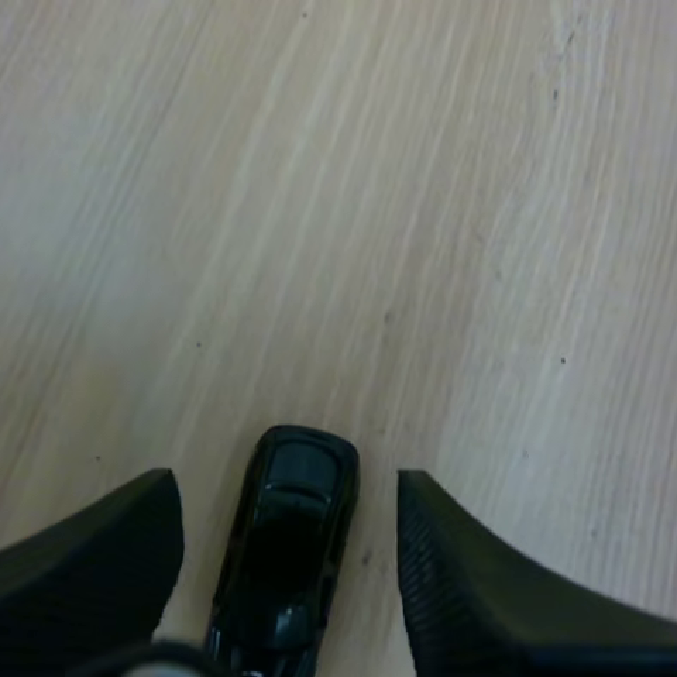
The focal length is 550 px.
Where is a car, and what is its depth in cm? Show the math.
Location: (301, 483)
Opposite edges: (229, 540), (338, 567)
Size in pixels = √((338 - 229)² + (567 - 540)²) = 112 px
Actual size ≈ 2.7 cm
Depth = focal length × actual size / size in pixels = 550 × 2.7 / 112 = 13.3 cm
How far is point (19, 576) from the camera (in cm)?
7.4
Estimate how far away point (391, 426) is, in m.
0.153
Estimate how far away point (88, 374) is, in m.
0.150
